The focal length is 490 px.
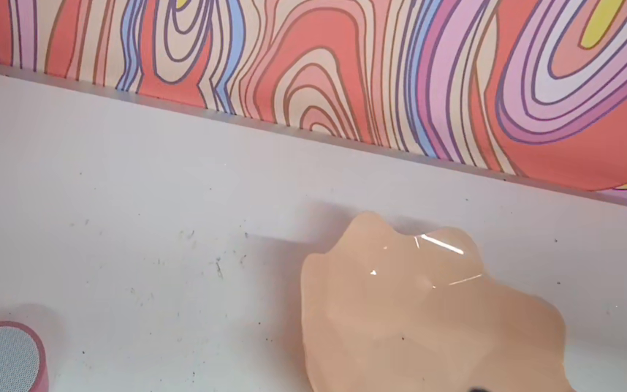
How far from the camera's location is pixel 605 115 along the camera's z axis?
72.7cm

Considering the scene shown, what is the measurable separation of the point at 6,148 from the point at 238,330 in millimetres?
303

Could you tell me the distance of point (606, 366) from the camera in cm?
58.5

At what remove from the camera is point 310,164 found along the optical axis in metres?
0.622

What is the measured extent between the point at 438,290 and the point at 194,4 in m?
0.389

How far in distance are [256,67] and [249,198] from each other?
0.551 ft

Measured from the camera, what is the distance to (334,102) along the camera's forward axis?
2.186ft

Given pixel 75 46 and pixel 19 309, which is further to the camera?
pixel 75 46

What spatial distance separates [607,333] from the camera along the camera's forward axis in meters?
0.614

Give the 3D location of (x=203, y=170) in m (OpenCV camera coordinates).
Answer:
(-0.129, -0.028, 0.551)

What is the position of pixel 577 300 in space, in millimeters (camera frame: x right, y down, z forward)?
(277, 102, 631)

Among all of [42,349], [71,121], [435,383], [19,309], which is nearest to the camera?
[42,349]

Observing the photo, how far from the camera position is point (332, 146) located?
0.658 metres

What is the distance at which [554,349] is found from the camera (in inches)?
19.43

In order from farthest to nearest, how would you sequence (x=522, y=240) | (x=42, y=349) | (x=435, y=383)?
(x=522, y=240) → (x=435, y=383) → (x=42, y=349)

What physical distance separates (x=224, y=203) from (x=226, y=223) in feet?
0.081

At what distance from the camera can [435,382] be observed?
1.601ft

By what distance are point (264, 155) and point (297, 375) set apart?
0.251 meters

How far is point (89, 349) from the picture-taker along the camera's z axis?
1.265 feet

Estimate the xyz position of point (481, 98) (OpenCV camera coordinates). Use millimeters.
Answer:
(207, -122, 690)

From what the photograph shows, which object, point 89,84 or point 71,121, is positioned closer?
point 71,121

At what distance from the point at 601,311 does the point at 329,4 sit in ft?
1.427

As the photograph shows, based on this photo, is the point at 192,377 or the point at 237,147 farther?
the point at 237,147
